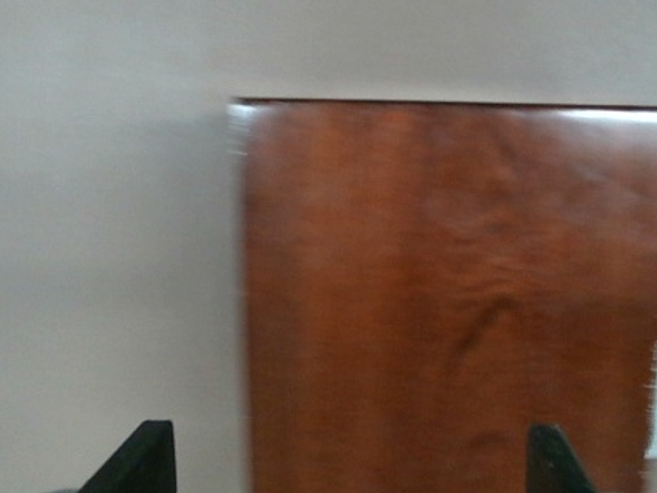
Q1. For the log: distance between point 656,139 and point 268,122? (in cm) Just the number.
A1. 22.4

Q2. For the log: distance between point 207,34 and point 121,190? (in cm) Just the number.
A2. 16.5

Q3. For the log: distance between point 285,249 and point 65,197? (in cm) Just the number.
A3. 31.7

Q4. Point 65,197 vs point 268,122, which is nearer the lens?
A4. point 268,122

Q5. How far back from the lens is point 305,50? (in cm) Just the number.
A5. 53.5

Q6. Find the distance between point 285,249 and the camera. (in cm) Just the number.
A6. 35.7

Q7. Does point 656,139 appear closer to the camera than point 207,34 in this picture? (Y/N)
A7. Y

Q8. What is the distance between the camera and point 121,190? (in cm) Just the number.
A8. 57.6

